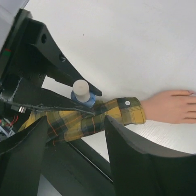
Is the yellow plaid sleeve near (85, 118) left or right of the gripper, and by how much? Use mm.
For the yellow plaid sleeve near (85, 118): 23 mm to the right.

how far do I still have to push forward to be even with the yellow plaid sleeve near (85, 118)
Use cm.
Something like 16.2 cm.

